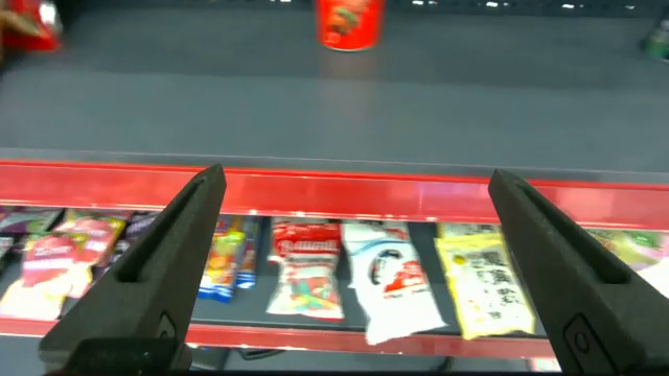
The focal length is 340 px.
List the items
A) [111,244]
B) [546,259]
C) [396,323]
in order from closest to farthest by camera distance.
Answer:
[546,259] < [396,323] < [111,244]

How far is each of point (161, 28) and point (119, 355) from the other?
0.440m

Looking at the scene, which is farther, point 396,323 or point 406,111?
point 396,323

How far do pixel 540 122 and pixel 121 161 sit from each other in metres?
0.347

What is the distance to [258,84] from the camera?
1.073 ft

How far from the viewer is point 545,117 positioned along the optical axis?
303mm

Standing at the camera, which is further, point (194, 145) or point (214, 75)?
point (214, 75)

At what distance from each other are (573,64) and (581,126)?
0.366 ft

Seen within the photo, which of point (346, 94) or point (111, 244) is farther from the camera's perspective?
point (111, 244)

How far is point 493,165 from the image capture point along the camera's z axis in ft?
0.859

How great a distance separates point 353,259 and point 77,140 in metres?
0.396

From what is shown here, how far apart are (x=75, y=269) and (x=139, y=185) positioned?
45.8 cm

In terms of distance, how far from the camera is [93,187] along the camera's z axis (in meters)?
0.270

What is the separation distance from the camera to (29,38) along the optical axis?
1.180 feet

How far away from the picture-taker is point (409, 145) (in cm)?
27.4

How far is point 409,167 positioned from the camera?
262 millimetres

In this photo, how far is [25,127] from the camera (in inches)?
11.22

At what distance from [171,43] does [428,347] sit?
541 millimetres

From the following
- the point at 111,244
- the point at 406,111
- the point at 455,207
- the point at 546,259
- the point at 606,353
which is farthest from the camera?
the point at 111,244

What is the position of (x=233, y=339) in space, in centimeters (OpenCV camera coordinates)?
(-15.9, 22.4, 53.6)

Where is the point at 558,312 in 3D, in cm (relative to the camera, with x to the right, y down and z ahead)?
(5.9, 3.1, 9.1)

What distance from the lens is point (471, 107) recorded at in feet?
1.015

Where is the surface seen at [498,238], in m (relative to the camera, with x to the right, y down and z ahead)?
(0.294, 0.077, 0.627)
